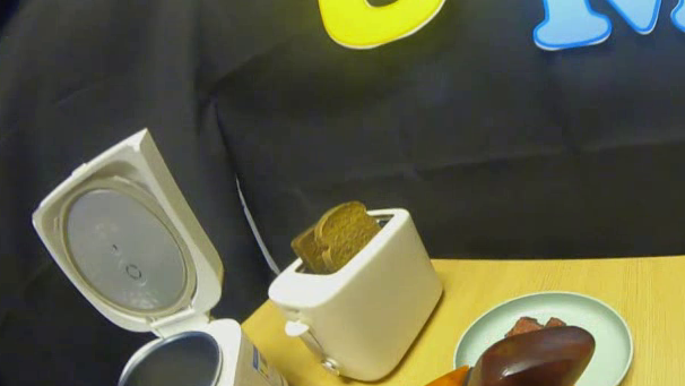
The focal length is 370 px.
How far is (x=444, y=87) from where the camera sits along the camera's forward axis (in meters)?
0.540

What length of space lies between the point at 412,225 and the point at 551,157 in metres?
0.234

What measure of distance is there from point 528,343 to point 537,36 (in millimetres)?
500

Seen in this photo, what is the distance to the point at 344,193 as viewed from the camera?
77.2 centimetres

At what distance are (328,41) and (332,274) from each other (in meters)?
0.500

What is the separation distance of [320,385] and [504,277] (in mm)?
342

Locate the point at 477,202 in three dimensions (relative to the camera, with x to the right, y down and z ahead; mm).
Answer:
(223, 17, 574)

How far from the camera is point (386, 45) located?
0.585 meters

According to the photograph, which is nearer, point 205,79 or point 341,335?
point 341,335

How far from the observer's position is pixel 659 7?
278 millimetres

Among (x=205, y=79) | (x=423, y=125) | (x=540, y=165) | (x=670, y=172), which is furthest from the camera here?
(x=205, y=79)

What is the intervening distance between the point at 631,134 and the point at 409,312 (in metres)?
0.416

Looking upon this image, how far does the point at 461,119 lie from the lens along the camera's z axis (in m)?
0.540

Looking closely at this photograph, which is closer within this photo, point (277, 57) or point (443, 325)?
point (443, 325)

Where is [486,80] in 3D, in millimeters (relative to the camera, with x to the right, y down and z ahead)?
(201, -194, 491)

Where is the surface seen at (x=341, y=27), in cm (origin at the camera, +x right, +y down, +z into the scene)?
(-3.0, -34.6, 63.0)

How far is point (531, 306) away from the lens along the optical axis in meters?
0.403

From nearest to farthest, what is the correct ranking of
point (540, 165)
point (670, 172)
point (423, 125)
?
point (670, 172) < point (540, 165) < point (423, 125)

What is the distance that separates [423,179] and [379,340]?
331mm

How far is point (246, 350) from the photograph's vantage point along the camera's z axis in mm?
354

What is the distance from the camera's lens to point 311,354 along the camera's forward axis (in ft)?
1.747

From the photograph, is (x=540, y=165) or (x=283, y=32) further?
(x=283, y=32)

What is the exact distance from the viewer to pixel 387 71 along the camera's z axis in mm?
600
